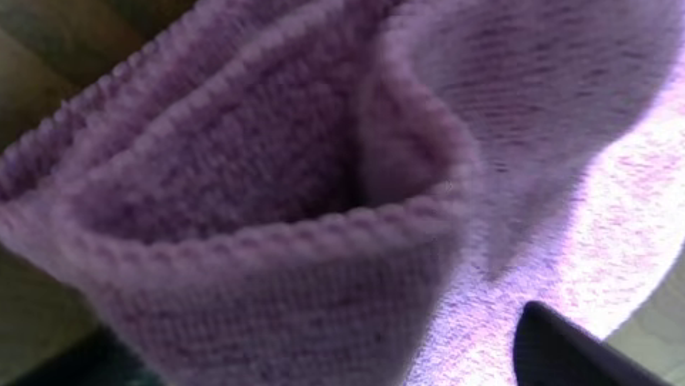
From the end effector fingertips to the cloth at 383,157 it is 46 mm.
